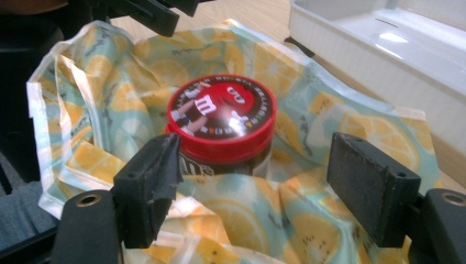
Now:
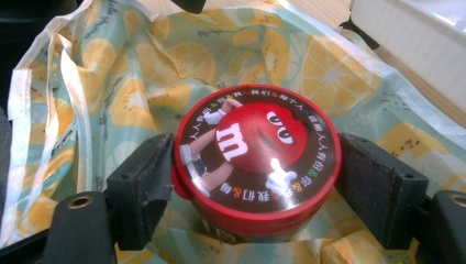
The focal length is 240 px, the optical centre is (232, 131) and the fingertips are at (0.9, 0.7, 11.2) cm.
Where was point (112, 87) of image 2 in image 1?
[110, 90]
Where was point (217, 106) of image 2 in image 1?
[193, 87]
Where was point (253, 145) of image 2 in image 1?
[219, 105]
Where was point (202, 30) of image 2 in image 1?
[176, 49]
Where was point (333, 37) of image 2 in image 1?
[271, 43]
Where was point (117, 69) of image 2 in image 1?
[111, 79]
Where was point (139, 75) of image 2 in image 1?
[130, 81]
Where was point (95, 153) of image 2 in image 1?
[103, 133]
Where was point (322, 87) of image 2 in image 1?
[268, 78]
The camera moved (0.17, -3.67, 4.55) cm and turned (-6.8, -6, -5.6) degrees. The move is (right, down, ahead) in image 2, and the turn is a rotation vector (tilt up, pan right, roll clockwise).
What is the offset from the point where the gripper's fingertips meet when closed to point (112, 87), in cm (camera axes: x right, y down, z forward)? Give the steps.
Match in image 1: (110, 90)
Lens distortion: small
Without the rotation = (110, 90) rotated by (6.8, 6, 5.6) degrees = (143, 52)
Parallax in y = 52 - 87 = -35 px
Pixels from centre = 52 - 131 = -79 px
Depth = (focal length * move down - pixels from centre * move ahead) / parallax = (240 * (-3.67) - (-79) * 4.55) / (-35) = (-880.8 - (-359.45)) / (-35) = -521.35 / (-35) = 14.9 cm
Right of the camera = (x - centre x) * depth / focal length = (112 - 232) * 14.9 / 240 = -7.5 cm
Down from the camera = (y - centre y) * depth / focal length = (87 - 131) * 14.9 / 240 = -2.7 cm
From the fingertips = (right, down, depth) - fingertips = (-7.5, -2.7, 14.9) - (0.9, 0.7, 11.2) = (-8.4, -3.4, 3.7) cm
Between the fingers? no
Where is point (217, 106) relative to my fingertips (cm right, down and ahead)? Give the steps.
Match in image 1: (193, 87)
Lens distortion: small
Without the rotation = (193, 87) rotated by (6.8, 6, 5.6) degrees = (224, 55)
Parallax in y = 55 - 106 = -51 px
Pixels from centre = 55 - 131 = -76 px
Depth = (focal length * move down - pixels from centre * move ahead) / parallax = (240 * (-3.67) - (-76) * 4.55) / (-51) = (-880.8 - (-345.8)) / (-51) = -535 / (-51) = 10.5 cm
Right of the camera = (x - centre x) * depth / focal length = (217 - 232) * 10.5 / 240 = -0.7 cm
Down from the camera = (y - centre y) * depth / focal length = (106 - 131) * 10.5 / 240 = -1.1 cm
From the fingertips = (right, down, depth) - fingertips = (-0.7, -1.1, 10.5) - (0.9, 0.7, 11.2) = (-1.6, -1.8, -0.7) cm
Between the fingers? no
